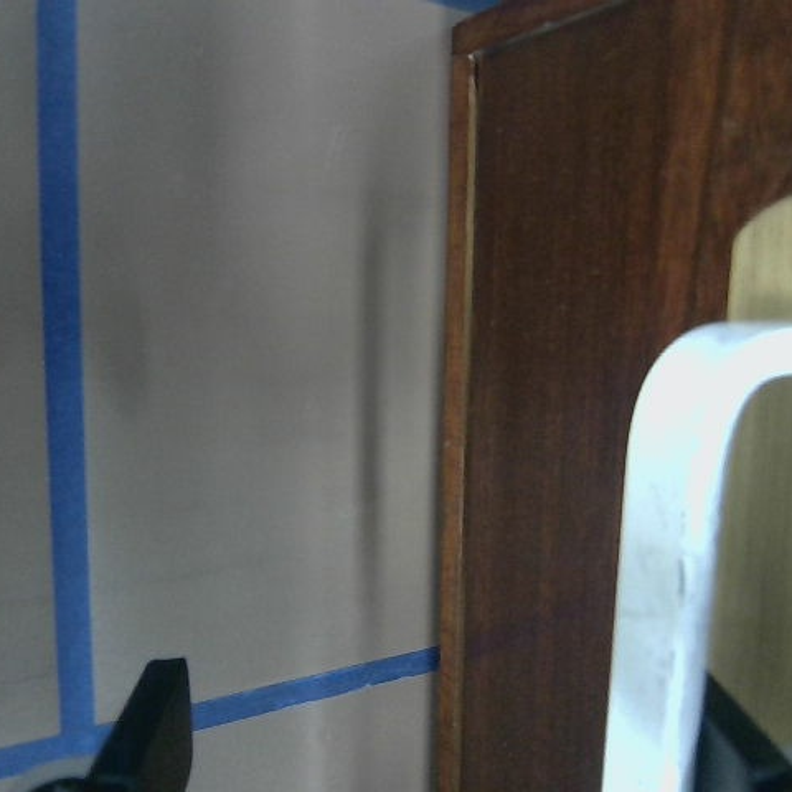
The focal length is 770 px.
Euclidean distance to the white handle seen at (670,561) from fingertips ... 6.2 centimetres
